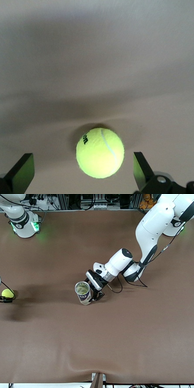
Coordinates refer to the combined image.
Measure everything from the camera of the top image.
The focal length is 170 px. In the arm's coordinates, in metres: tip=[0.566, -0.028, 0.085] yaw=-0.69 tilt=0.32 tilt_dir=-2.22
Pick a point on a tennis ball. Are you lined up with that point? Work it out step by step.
Tennis ball: pixel (100, 152)
Where the gripper would land: (85, 112)
Gap right in the picture ≈ 0.018 m
Gap up in the picture ≈ -0.029 m
Picture right, in the arm's axes = (cos(yaw), sin(yaw)) = (cos(-0.69), sin(-0.69)) = (0.771, -0.637)
Picture up, in the arm's axes = (-sin(yaw), cos(yaw)) = (0.637, 0.771)
Move = gap right × picture right + gap up × picture up = 0.018 × (0.771, -0.637) + (-0.029) × (0.637, 0.771) = (-0.005, -0.034) m
New position = tip + move = (0.566, -0.028) + (-0.005, -0.034) = (0.561, -0.062) m
Distance to move = √((-0.005)² + (-0.034)²) = 0.034 m
Lined up (within 0.02 m)? 0.034 ≥ 0.02, so no
